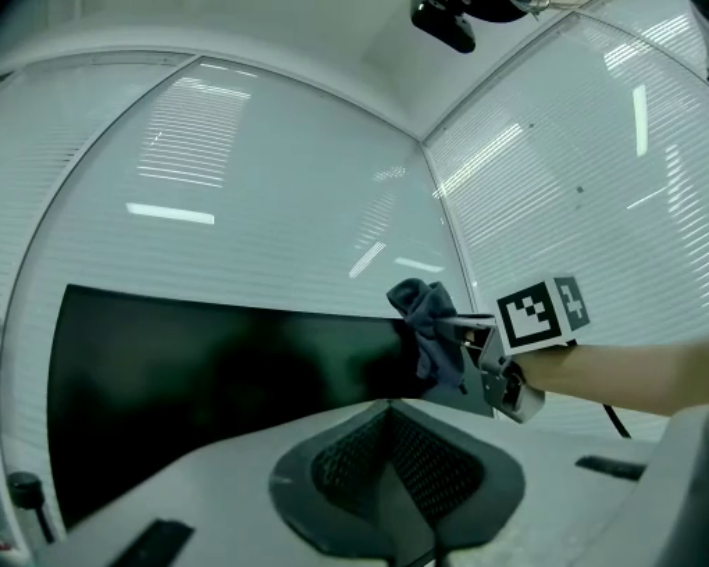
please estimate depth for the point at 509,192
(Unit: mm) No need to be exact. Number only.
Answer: 654
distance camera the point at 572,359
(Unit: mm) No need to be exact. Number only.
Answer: 125
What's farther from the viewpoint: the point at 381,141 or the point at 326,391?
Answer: point at 381,141
